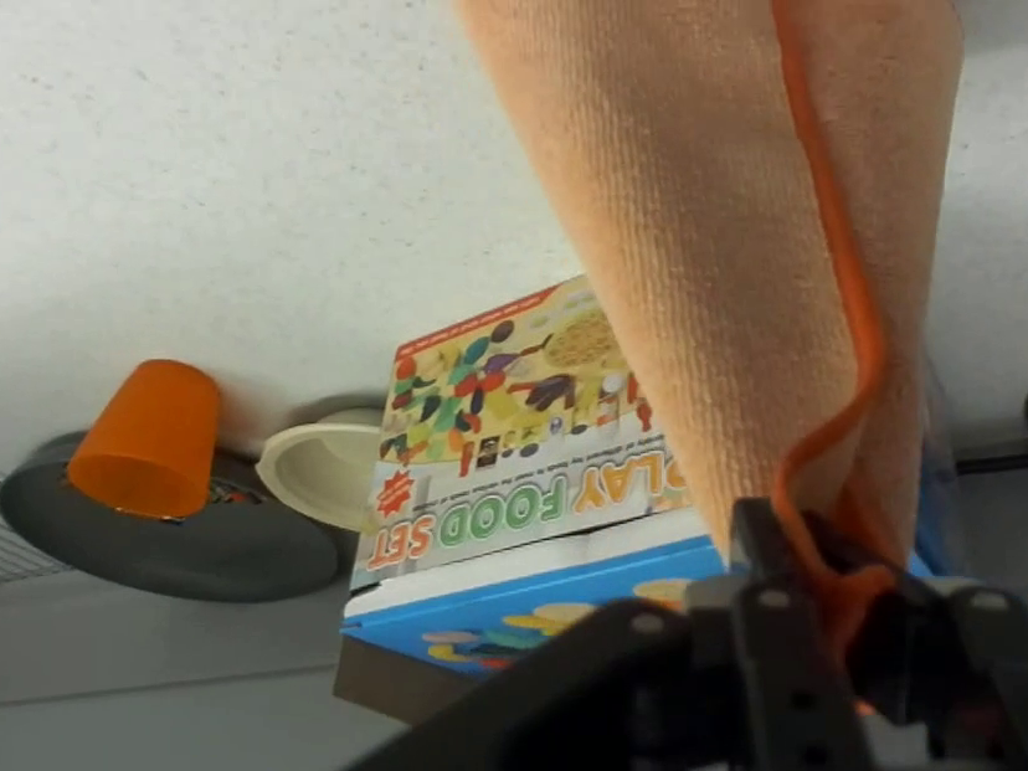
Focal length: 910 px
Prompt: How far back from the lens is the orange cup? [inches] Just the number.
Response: 20.9

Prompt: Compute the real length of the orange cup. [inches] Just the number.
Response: 3.9

